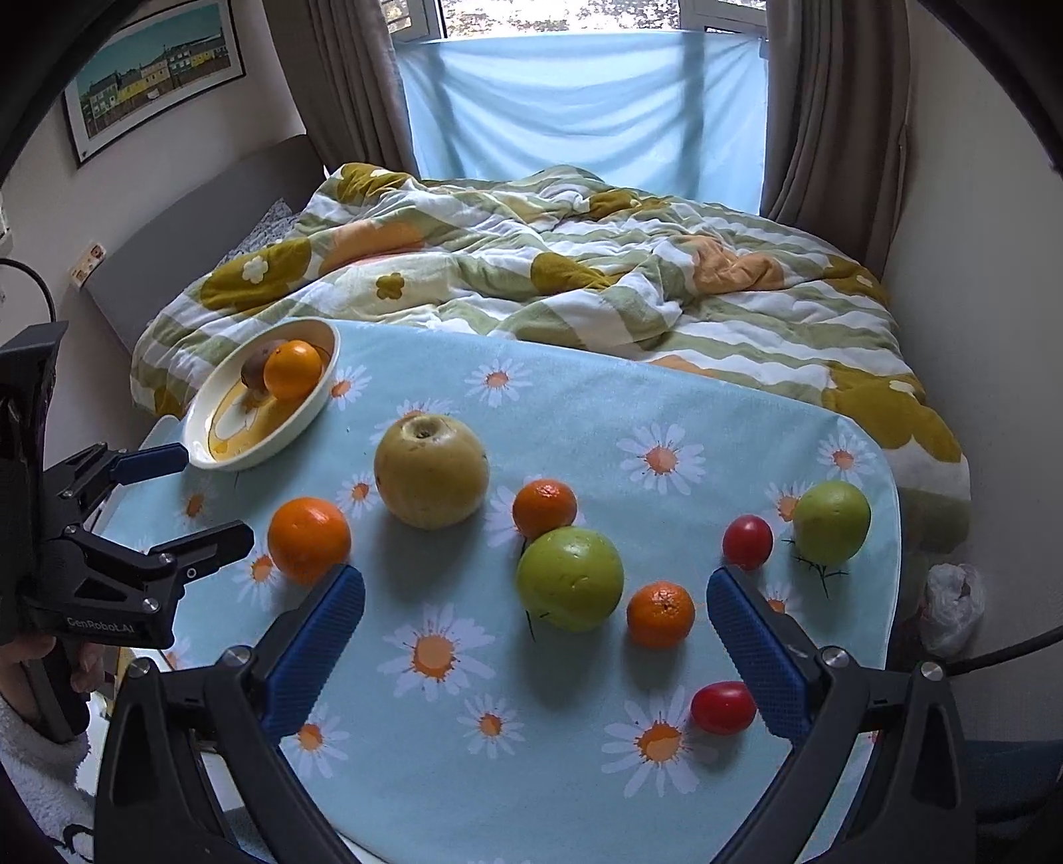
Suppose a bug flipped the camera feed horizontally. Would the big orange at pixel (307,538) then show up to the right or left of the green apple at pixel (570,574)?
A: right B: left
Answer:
A
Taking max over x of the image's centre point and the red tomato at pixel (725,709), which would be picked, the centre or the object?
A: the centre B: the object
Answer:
B
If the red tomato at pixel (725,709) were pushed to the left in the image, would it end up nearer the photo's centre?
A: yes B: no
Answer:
A
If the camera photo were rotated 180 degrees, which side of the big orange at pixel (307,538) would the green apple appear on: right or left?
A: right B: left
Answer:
B
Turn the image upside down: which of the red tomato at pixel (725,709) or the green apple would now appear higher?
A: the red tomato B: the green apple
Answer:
A
